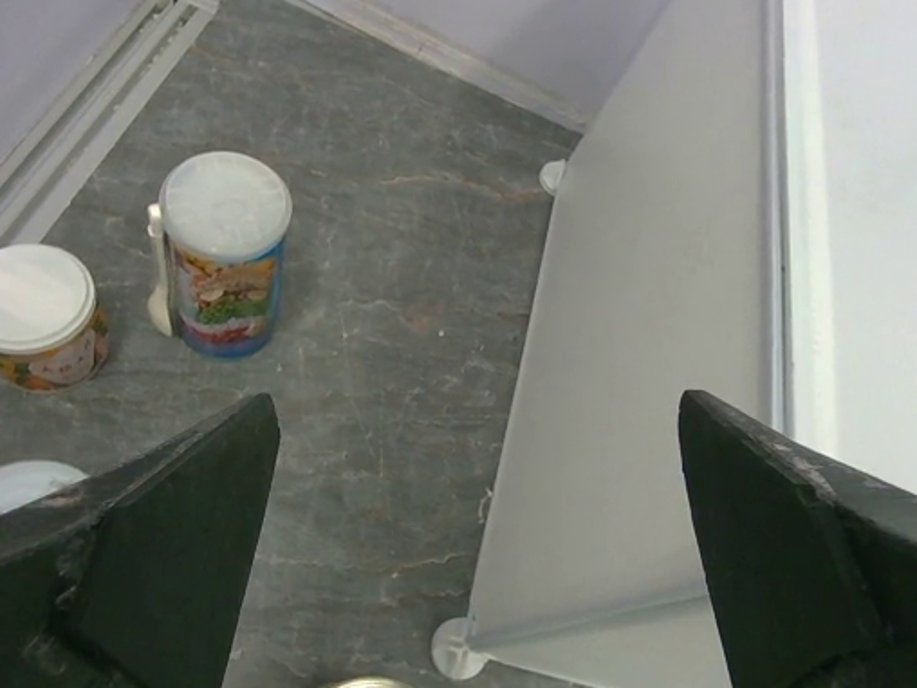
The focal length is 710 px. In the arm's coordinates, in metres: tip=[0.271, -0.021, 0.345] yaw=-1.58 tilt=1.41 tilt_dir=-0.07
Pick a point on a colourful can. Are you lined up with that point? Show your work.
Colourful can: at (224, 204)
Going straight down, the gripper lands at: (300, 610)
Gap right in the image ≈ -0.076 m
Gap up in the image ≈ 0.179 m
Image right, in the arm's axes = (cos(yaw), sin(yaw)) = (cos(-1.58), sin(-1.58)) = (-0.009, -1.000)
Image up, in the arm's axes = (-sin(yaw), cos(yaw)) = (1.000, -0.009)
Move = gap right × image right + gap up × image up = -0.076 × (-0.009, -1.000) + 0.179 × (1.000, -0.009) = (0.180, 0.074) m
Target = tip + move = (0.271, -0.021) + (0.180, 0.074) = (0.451, 0.053) m
Length of the move = √(0.180² + 0.074²) = 0.195 m
Lined up (within 0.02 m)? 0.195 ≥ 0.02, so no
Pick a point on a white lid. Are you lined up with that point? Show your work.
White lid: at (24, 300)
Going straight down, the gripper lands at: (300, 610)
Gap right in the image ≈ -0.173 m
Gap up in the image ≈ 0.142 m
Image right, in the arm's axes = (cos(yaw), sin(yaw)) = (cos(-1.58), sin(-1.58)) = (-0.009, -1.000)
Image up, in the arm's axes = (-sin(yaw), cos(yaw)) = (1.000, -0.009)
Move = gap right × image right + gap up × image up = -0.173 × (-0.009, -1.000) + 0.142 × (1.000, -0.009) = (0.144, 0.172) m
Target = tip + move = (0.271, -0.021) + (0.144, 0.172) = (0.415, 0.151) m
Length of the move = √(0.144² + 0.172²) = 0.224 m
Lined up (within 0.02 m)? 0.224 ≥ 0.02, so no
